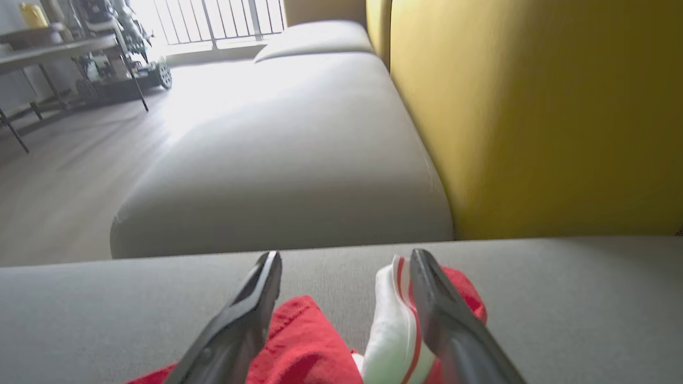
Point column 314, row 149 vs the yellow backrest seen at column 546, row 90, which is nearer the lens?

The yellow backrest seen at column 546, row 90

the depth at point column 26, row 102 in millimeters?

2089mm

Distance, point column 314, row 149 to point column 65, row 231 in millimeters?

1055mm

